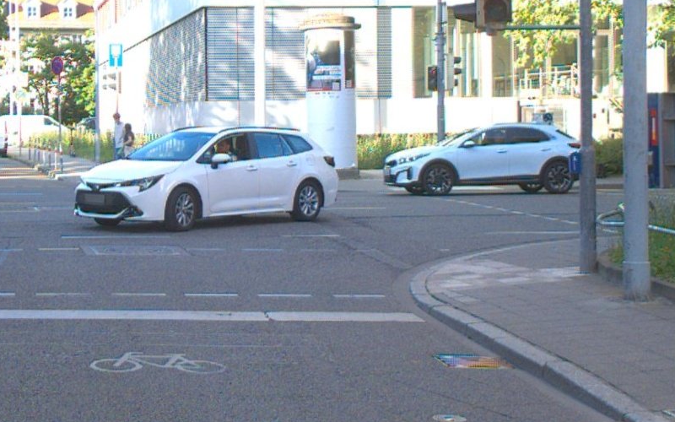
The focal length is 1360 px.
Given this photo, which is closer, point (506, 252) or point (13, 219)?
point (506, 252)

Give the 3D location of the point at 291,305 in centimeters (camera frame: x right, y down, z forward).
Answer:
(-41, 79, 1220)

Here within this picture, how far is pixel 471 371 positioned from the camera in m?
9.39

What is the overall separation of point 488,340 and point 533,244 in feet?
23.5

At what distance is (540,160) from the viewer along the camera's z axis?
2989cm

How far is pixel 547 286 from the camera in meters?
12.9

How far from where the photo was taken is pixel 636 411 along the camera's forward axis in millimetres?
7953

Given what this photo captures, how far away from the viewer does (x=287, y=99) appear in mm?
47346

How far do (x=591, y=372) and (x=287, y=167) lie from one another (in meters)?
12.5

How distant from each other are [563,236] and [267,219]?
4815mm

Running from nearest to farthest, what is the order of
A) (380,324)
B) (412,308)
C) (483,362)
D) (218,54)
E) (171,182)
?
(483,362), (380,324), (412,308), (171,182), (218,54)

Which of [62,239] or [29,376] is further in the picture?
[62,239]

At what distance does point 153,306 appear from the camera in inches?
462

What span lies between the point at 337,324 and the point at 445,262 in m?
4.80

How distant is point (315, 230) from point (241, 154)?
6.72ft

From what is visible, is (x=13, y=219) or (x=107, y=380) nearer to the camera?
(x=107, y=380)

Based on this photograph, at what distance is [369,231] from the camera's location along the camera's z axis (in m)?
19.4

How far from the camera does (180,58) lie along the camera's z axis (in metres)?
52.6

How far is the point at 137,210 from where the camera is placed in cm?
1919

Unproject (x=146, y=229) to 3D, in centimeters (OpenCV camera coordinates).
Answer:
(-276, 25, 1960)

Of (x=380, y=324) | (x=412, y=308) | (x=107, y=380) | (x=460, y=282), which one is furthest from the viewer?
(x=460, y=282)

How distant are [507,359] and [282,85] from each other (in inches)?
1498

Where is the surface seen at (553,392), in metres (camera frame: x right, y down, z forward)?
(1.30, 1.05, 8.63)
